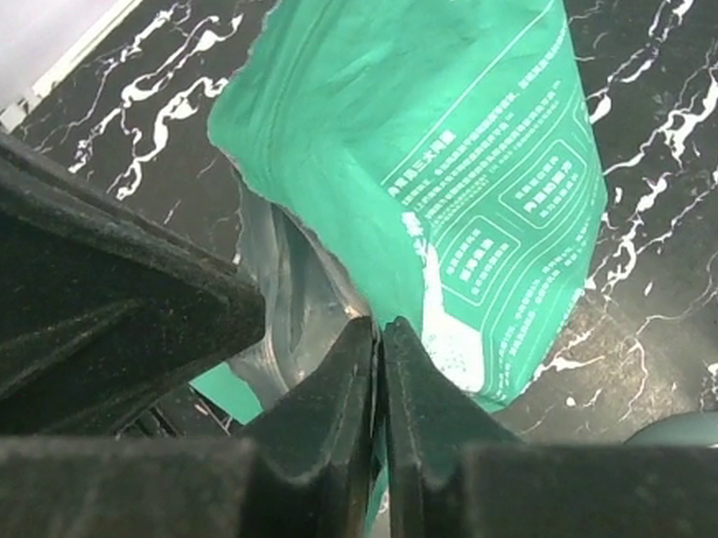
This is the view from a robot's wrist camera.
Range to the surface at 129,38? Around 54.9 cm
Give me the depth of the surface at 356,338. Around 12.9 cm
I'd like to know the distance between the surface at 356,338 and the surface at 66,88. Around 52.2 cm
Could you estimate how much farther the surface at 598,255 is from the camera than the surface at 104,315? Around 33.5 cm
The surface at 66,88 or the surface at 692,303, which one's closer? The surface at 692,303
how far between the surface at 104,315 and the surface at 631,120 Around 43.6 cm
